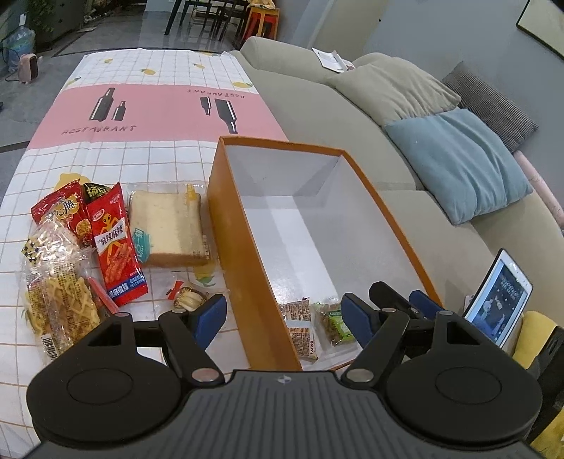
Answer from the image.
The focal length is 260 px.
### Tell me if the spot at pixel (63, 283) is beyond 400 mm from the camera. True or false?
false

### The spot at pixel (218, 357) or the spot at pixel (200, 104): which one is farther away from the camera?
It would be the spot at pixel (200, 104).

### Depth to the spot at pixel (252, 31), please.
I'd estimate 2129 mm.

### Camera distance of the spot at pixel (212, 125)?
The camera is 509 mm from the spot at pixel (212, 125).

